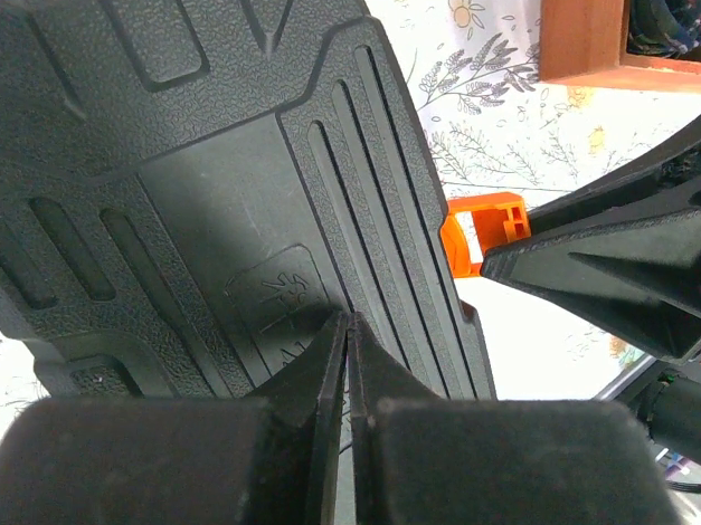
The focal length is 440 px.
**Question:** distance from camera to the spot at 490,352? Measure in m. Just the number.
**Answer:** 0.281

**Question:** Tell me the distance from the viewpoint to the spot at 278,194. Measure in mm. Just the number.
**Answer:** 129

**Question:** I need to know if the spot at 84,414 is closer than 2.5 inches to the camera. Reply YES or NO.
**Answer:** YES

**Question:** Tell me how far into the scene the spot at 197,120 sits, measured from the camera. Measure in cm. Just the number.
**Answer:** 11.4

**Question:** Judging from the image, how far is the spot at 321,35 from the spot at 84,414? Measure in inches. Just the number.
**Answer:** 4.7

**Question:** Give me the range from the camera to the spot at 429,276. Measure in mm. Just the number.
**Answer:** 160

